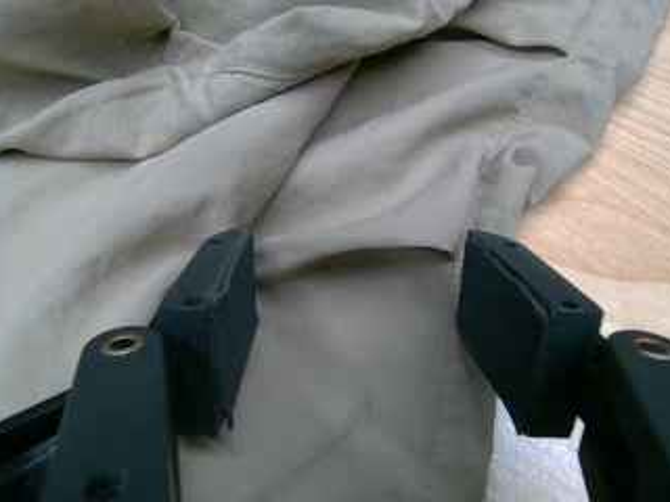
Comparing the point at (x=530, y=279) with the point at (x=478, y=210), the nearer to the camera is the point at (x=530, y=279).
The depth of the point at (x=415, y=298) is 10 centimetres.
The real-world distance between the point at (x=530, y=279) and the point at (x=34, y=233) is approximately 10 centimetres.
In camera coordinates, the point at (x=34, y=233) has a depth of 10 centimetres.
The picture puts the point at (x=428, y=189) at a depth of 11 centimetres.
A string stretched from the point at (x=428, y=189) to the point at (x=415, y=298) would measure 3 centimetres.
